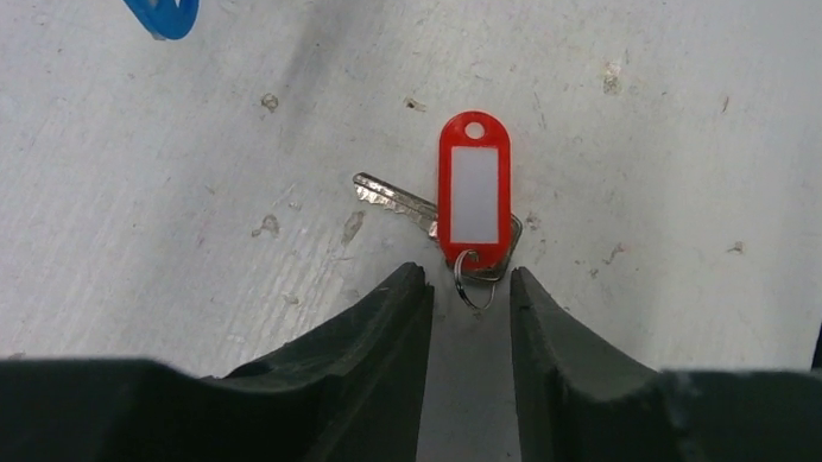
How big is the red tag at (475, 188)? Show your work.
Real size ≈ 4.9 cm
Edge pixels: (475, 112), (475, 270)
Size in the image = 270 - 112 = 158 px
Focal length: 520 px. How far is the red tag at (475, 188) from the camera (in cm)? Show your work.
Depth = focal length · real size / size in the image = 520 · 4.9 / 158 = 16.1 cm
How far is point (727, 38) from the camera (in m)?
0.18
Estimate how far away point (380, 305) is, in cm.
10.7
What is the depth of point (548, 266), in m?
0.16
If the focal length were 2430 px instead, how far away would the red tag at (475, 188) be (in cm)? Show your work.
Depth = focal length · real size / size in the image = 2430 · 4.9 / 158 = 75.4 cm
